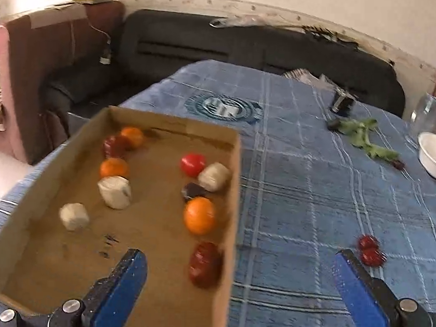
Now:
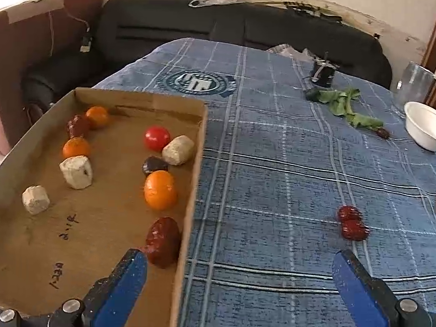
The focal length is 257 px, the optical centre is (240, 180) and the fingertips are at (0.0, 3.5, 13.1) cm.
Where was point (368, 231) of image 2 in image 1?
[385, 258]
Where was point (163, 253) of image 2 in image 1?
[205, 276]
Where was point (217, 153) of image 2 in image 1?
[247, 180]
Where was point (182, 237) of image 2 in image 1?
[222, 261]
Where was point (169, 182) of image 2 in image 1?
[210, 209]
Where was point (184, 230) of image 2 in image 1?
[224, 255]
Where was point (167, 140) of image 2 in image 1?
[202, 166]
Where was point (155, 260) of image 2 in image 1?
[198, 283]
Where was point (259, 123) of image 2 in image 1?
[286, 154]
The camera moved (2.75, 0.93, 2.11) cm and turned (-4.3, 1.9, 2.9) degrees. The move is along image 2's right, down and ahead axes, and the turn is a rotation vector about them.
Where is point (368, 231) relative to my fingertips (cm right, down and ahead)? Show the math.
In image 1: (385, 258)
Lens distortion: too large to triangulate
Estimated depth ≈ 24.4 cm
Right of the camera ≈ 13.6 cm
Down from the camera ≈ 5.4 cm
Offset = (right, down, depth) − fingertips = (13.6, 5.4, 24.4) − (0.0, 3.5, 13.1) = (13.6, 1.9, 11.3) cm
If I closed now, would that point be between the fingertips? no
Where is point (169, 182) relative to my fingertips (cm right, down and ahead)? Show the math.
In image 1: (210, 209)
Lens distortion: small
Corrected for the turn = (210, 209) rotated by (4.3, -1.9, -2.9) degrees = (203, 191)
Disparity in x = 203 − 169 = 34 px
Pixels from centre = 203 − 240 = -37 px
Depth = (focal length × move right − pixels from centre × move ahead) ÷ disparity = (257 × 2.75 − (-37) × 2.11) ÷ 34 = (706.75 − (-78.07)) ÷ 34 = 784.82 ÷ 34 = 23.1 cm
Right of the camera = (x − centre x) × depth ÷ focal length = (169 − 240) × 23.1 ÷ 257 = -6.4 cm
Down from the camera = (y − centre y) × depth ÷ focal length = (182 − 180) × 23.1 ÷ 257 = 0.2 cm
Offset = (right, down, depth) − fingertips = (-6.4, 0.2, 23.1) − (0.0, 3.5, 13.1) = (-6.4, -3.3, 10.0) cm
If I closed now, would that point be between the fingertips? no
